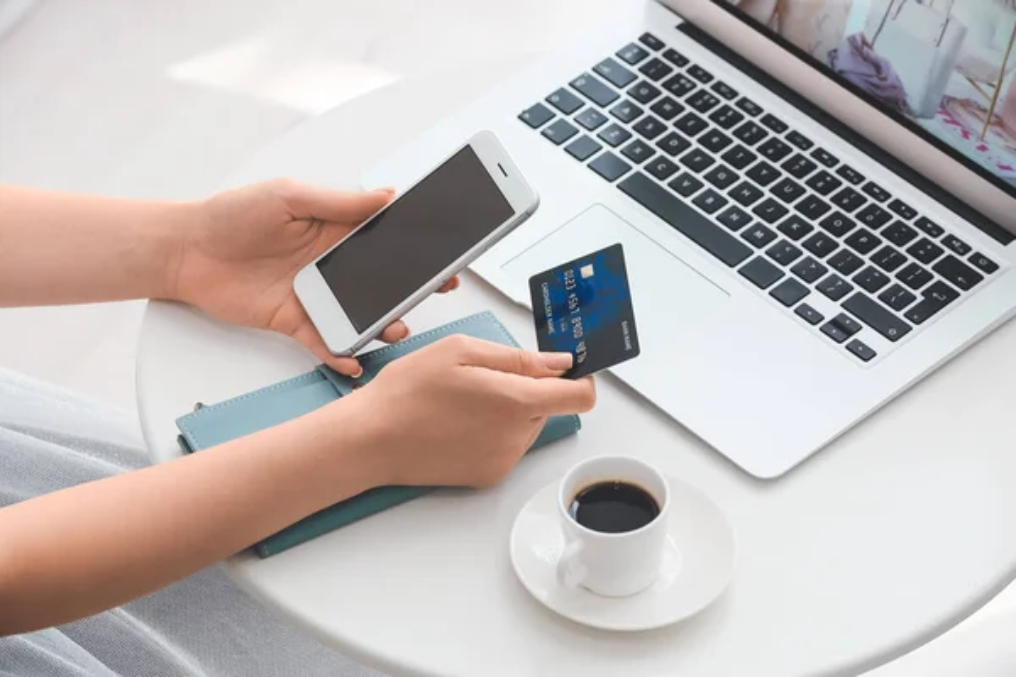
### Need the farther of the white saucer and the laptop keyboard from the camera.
laptop keyboard

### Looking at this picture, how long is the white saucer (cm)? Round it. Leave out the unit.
12

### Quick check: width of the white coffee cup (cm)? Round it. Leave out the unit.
6

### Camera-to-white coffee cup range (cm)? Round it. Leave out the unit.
107

